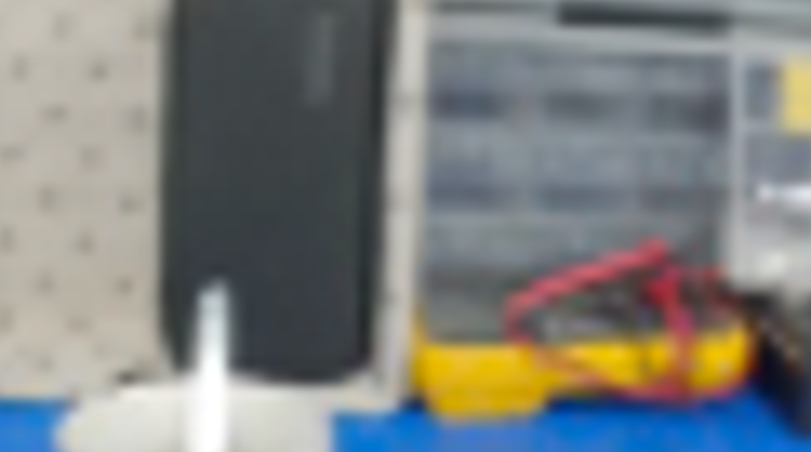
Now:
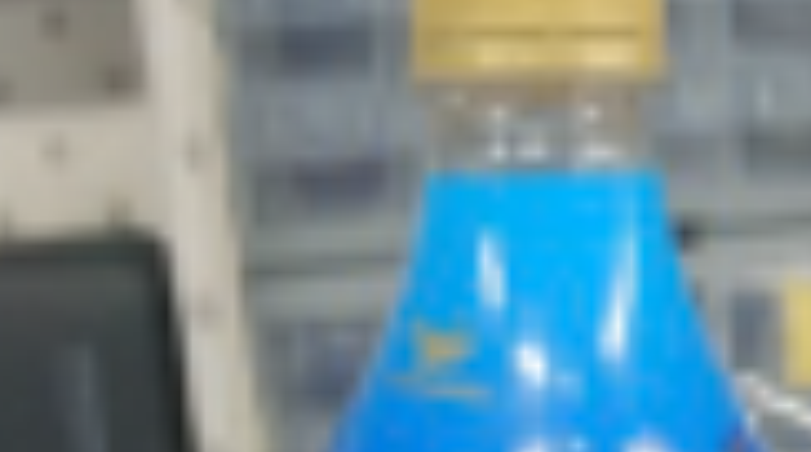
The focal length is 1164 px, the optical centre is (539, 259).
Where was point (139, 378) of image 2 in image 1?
[362, 40]
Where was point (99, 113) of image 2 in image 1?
out of view
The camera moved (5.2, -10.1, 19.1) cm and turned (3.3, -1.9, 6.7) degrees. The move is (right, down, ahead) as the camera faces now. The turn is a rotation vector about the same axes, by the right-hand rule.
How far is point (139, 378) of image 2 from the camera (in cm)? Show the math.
In image 1: (362, 40)
Lens distortion: too large to triangulate
Depth ≈ 35.4 cm
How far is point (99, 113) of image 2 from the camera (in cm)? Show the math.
In image 1: out of view, so can't triangulate
Depth ≈ 41.0 cm
